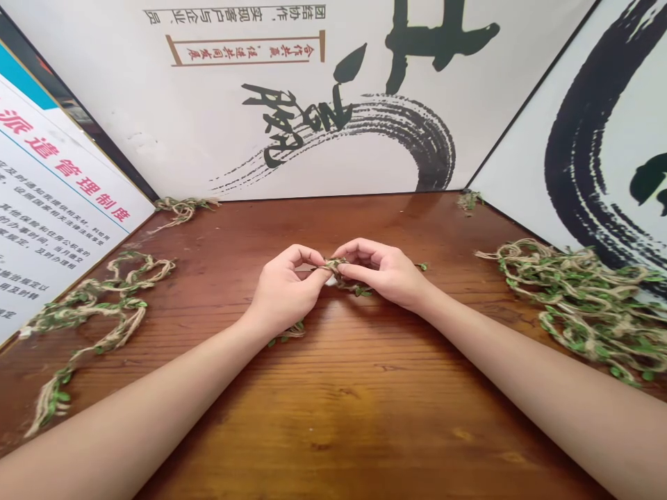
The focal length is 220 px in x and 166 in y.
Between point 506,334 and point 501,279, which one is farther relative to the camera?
point 501,279

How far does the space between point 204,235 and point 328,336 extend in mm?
317

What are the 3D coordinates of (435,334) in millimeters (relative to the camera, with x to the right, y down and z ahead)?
(115, 129, 264)

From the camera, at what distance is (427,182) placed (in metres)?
0.514

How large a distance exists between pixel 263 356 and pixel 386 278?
173 mm

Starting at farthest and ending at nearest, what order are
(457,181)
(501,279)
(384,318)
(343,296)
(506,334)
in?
(457,181) > (501,279) > (343,296) > (384,318) > (506,334)

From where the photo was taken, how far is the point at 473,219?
1.515 ft

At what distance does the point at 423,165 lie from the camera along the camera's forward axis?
0.471m

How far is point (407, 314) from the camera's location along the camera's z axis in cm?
28.4

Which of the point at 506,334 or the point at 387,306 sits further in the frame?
the point at 387,306

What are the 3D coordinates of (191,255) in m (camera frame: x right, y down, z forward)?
(-0.239, 0.012, 0.346)

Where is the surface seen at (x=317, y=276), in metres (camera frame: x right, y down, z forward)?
(-0.020, 0.041, 0.248)

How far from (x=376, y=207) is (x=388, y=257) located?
27.0 cm

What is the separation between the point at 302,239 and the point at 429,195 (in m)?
0.365

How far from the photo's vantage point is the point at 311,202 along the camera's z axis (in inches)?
19.17

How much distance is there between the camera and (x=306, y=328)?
259mm

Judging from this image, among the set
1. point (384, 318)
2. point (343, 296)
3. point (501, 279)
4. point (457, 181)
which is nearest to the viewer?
point (384, 318)

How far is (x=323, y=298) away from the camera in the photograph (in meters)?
0.304

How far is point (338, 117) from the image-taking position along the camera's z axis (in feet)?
1.190

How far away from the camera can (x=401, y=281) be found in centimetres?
23.1

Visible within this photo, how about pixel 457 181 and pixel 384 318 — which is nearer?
pixel 384 318

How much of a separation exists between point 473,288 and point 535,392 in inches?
6.13

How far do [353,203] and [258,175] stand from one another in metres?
0.218
